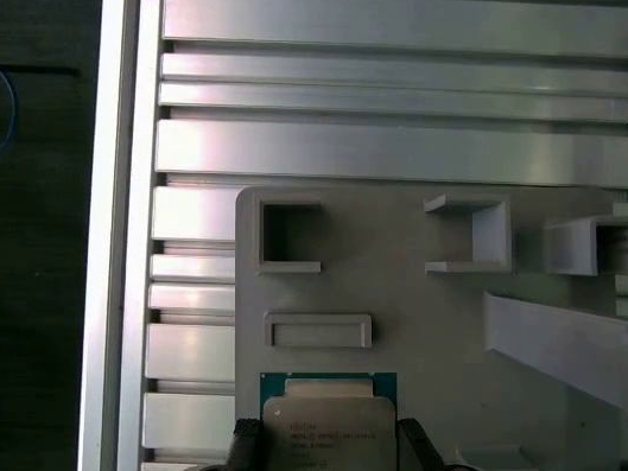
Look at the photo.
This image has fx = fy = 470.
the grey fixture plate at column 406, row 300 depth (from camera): 26.5 cm
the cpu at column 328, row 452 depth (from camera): 14.3 cm
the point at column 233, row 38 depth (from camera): 27.7 cm
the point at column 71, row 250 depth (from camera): 110.2 cm
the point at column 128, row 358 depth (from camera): 26.9 cm
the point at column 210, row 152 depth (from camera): 27.4 cm
